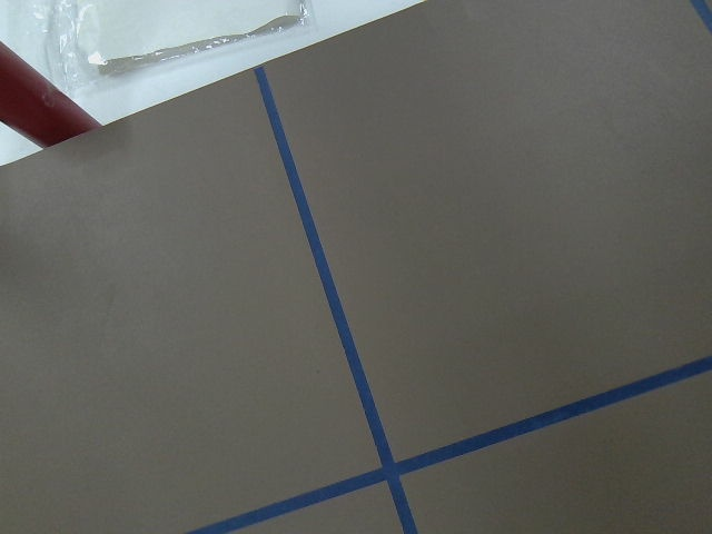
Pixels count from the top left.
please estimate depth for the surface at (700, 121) 441 millimeters
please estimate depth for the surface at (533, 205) 444 millimeters
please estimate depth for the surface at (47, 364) 470 millimeters
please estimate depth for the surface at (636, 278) 417 millimeters
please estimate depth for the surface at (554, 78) 469 millimeters
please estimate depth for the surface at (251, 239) 472 millimeters
